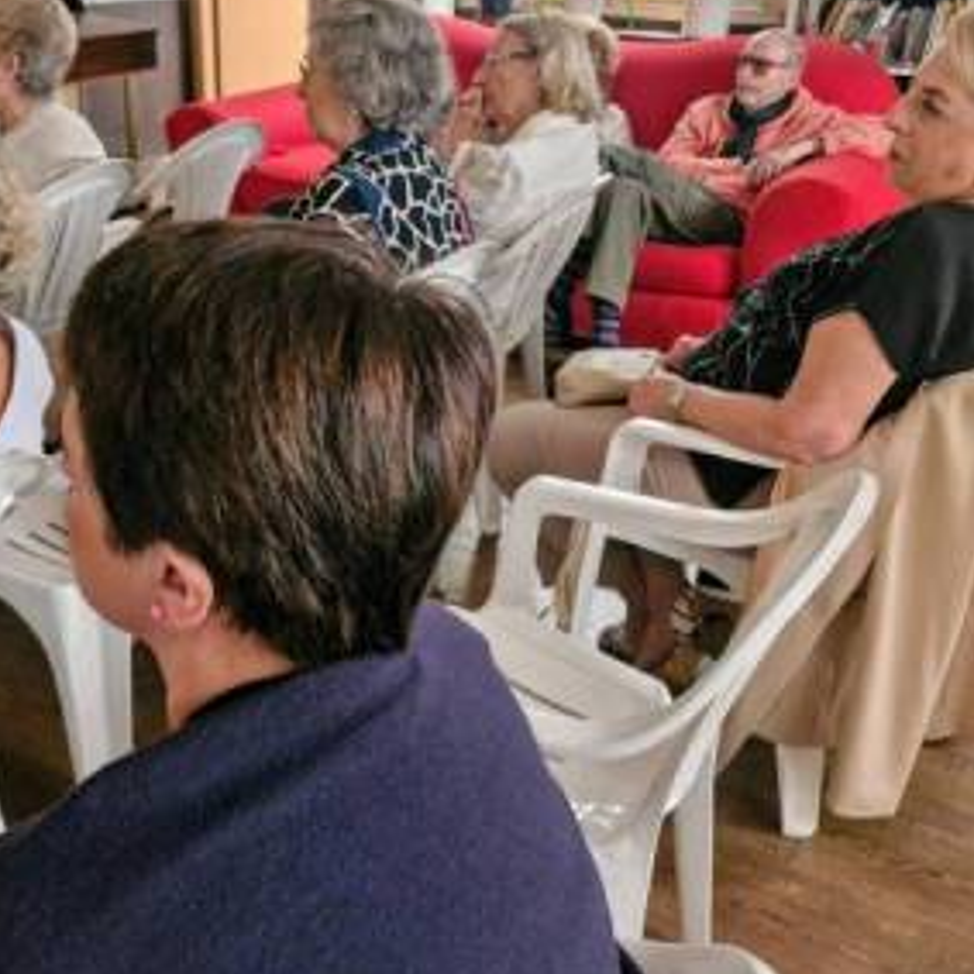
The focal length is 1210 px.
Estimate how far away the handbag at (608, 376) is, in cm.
209.6
